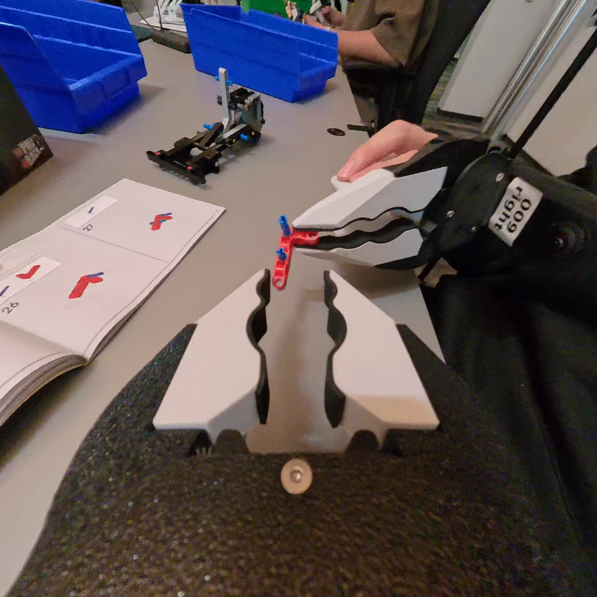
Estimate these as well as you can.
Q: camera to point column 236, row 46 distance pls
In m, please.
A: approx. 0.536 meters
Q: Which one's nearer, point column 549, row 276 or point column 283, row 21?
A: point column 549, row 276
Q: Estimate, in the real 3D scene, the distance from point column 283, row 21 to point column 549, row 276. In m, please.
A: approx. 0.830 meters
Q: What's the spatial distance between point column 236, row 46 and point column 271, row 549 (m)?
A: approx. 0.760 meters
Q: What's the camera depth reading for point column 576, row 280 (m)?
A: approx. 0.145 meters
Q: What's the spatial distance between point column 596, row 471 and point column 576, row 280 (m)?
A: approx. 0.112 meters
